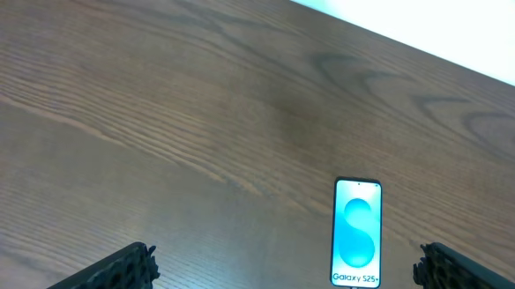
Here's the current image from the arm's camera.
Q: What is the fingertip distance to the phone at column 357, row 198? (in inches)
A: 14.5
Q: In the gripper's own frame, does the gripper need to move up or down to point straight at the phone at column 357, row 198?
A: down
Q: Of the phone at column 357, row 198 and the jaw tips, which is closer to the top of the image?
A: the phone at column 357, row 198
